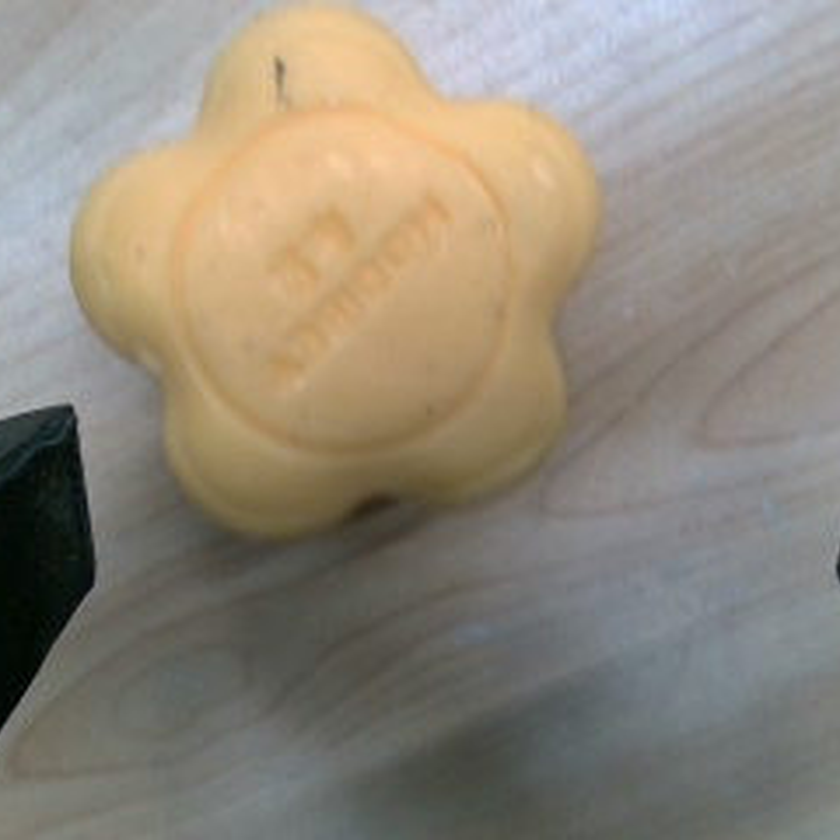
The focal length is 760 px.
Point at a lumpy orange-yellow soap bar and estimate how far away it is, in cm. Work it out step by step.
Location: (330, 253)
Opposite edges: (175, 471), (521, 109)
Size in the image = √((521 - 175)² + (471 - 109)²) = 501 px
True size ≈ 5.8 cm
Distance from the camera = focal length · true size / size in the image = 760 · 5.8 / 501 = 8.8 cm
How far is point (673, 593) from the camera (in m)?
0.128
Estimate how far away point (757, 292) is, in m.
0.122
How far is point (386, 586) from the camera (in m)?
0.126
